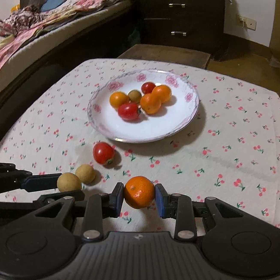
the red tomato located at (103, 153) grip opening (m) ... 0.034
farther target (the red tomato located at (103, 153), the orange located at (139, 192)) ... red tomato
